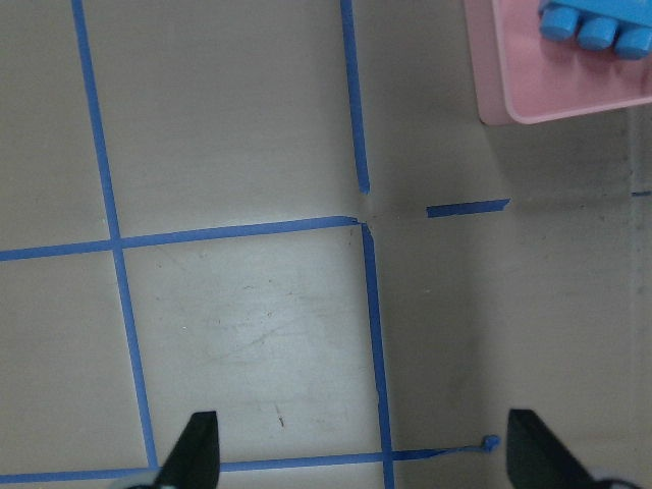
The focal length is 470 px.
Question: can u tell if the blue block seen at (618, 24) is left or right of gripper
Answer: Should be right.

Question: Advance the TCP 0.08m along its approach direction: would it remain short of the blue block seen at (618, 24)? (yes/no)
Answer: Yes.

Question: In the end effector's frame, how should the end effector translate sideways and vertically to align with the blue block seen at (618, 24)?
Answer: You'd move 0.188m right and 0.192m up.

